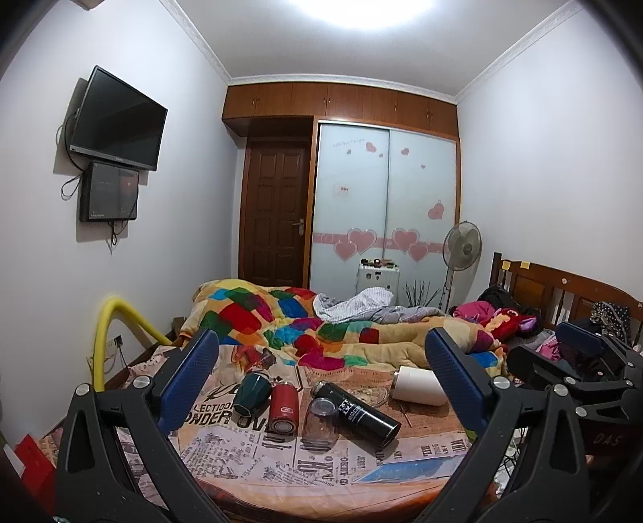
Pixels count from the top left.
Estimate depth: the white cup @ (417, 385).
0.469 m.
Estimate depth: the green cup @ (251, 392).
0.450 m.
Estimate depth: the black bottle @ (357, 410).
0.408 m.
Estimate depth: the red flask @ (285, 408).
0.412 m.
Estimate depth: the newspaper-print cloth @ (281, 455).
0.345 m.
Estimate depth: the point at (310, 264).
2.408 m.
